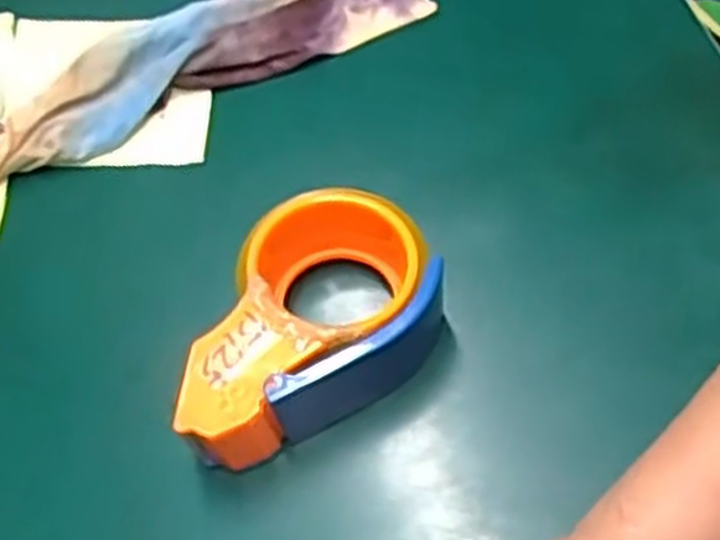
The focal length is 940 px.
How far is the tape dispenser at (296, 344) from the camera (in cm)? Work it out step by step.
Edge pixels: (389, 201), (178, 434)
Real size ≈ 15.1 cm
Size in the image = √((389 − 178)² + (434 − 201)²) = 314 px
Distance from the camera = focal length × real size ÷ size in the image = 940 × 15.1 ÷ 314 = 45.2 cm
